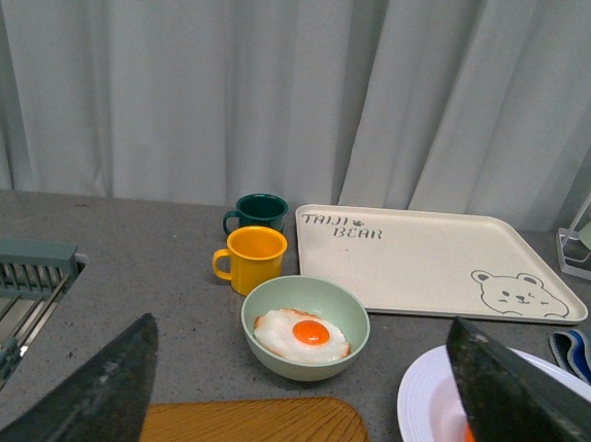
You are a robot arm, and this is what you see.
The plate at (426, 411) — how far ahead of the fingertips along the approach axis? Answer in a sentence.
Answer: The along-axis distance from the fingertips to the plate at (426, 411) works out to 17.6 cm.
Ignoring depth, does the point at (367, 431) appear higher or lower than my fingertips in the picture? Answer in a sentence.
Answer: The point at (367, 431) is lower in the picture.
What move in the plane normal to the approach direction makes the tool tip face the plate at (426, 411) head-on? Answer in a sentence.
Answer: Depth aside, aligning with the plate at (426, 411) needs a move of 14.5 cm to the right and 24.6 cm down.
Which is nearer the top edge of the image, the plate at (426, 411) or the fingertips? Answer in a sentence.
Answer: The fingertips are nearer the top of the image than the plate at (426, 411).
